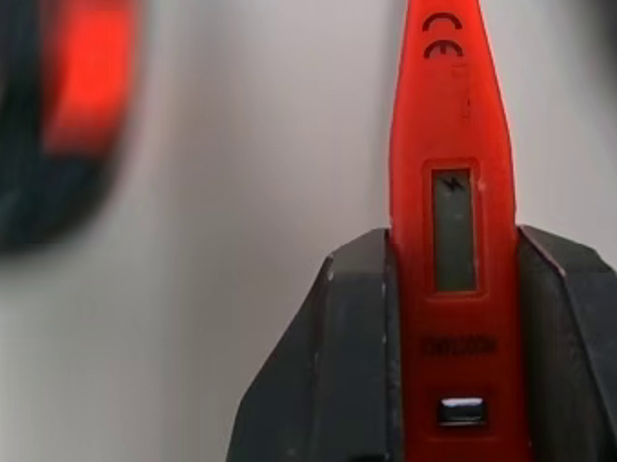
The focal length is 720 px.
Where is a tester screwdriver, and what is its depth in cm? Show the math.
Location: (452, 235)
Opposite edges: (392, 211), (514, 206)
Size in the image = sqrt((514 - 392)^2 + (211 - 206)^2) = 122 px
True size: about 1.5 cm
Distance from the camera = focal length * true size / size in the image = 720 * 1.5 / 122 = 8.9 cm
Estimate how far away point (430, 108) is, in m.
0.094
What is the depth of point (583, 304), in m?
0.072
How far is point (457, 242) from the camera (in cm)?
8.8
